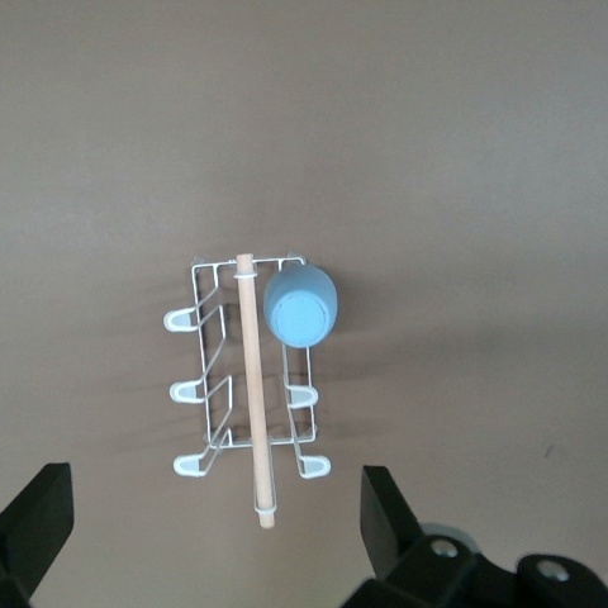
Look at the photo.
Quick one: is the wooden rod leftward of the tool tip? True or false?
False.
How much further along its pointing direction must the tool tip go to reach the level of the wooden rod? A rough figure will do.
Approximately 26 cm.
